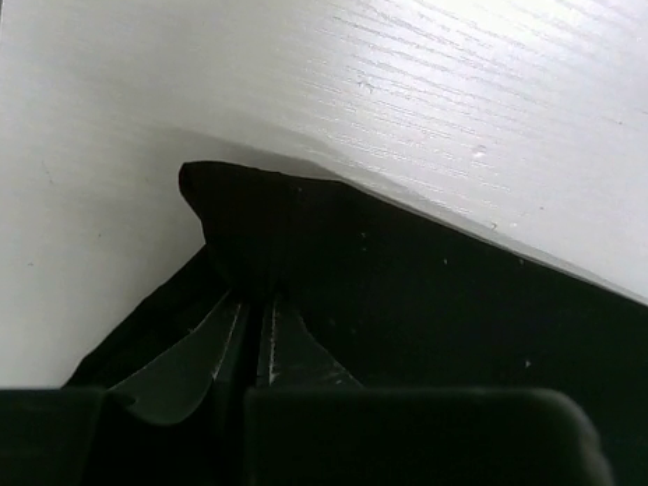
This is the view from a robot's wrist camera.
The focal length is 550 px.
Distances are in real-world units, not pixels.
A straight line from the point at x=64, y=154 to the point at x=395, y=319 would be 11.0 centimetres long.
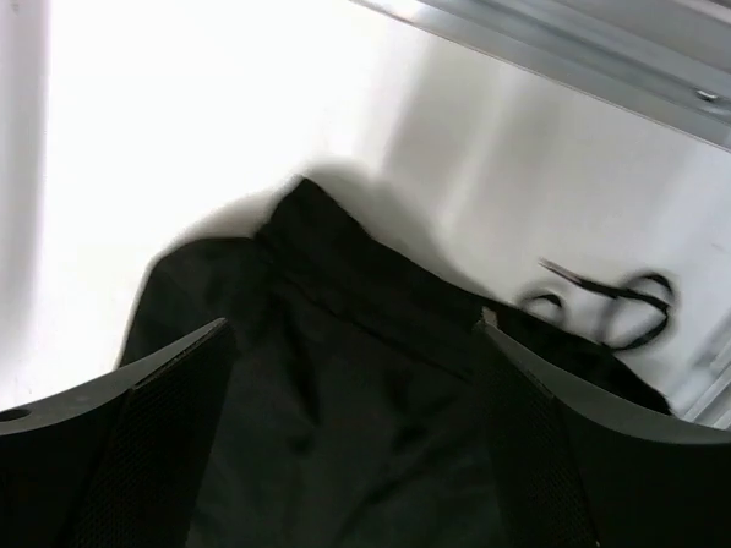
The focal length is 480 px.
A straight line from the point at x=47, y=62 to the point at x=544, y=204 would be 24.0 centimetres long.
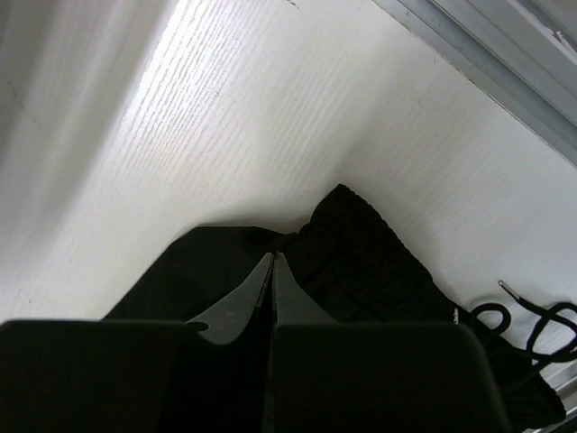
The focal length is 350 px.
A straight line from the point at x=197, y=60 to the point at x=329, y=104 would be 7.2 centimetres long.
